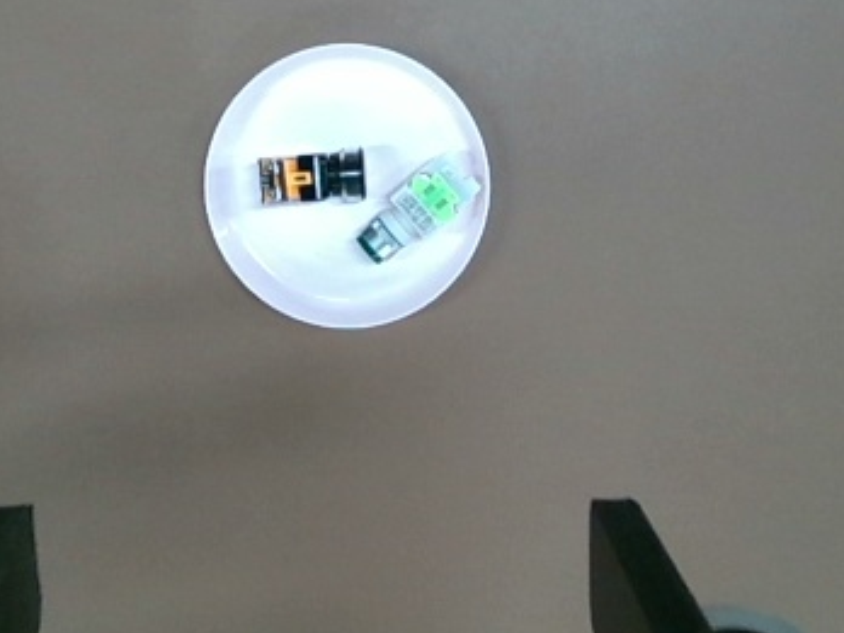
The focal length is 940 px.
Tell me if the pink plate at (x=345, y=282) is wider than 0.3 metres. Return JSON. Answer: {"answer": false}
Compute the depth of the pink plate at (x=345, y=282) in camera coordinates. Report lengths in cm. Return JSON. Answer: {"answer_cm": 62.3}
